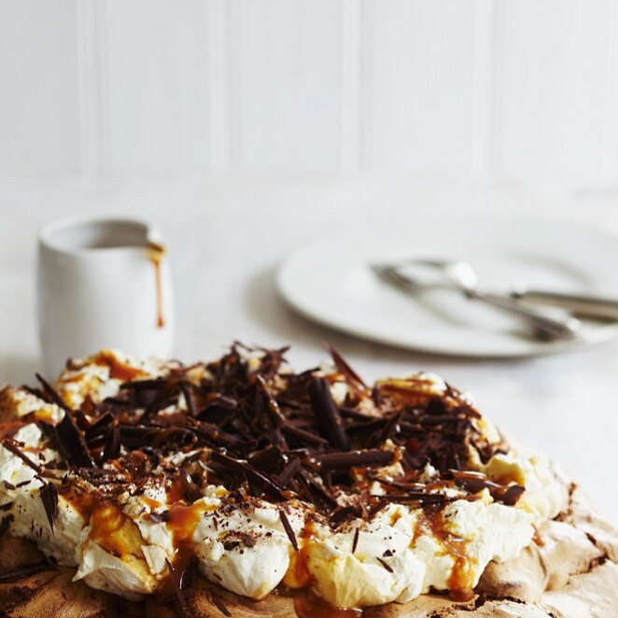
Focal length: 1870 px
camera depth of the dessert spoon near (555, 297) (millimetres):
1046
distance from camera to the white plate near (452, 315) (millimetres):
1040
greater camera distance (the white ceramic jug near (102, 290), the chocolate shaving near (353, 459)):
white ceramic jug
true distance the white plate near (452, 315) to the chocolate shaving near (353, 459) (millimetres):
293
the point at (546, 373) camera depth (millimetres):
996
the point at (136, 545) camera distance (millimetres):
714
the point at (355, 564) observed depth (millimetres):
707
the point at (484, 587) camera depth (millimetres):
729
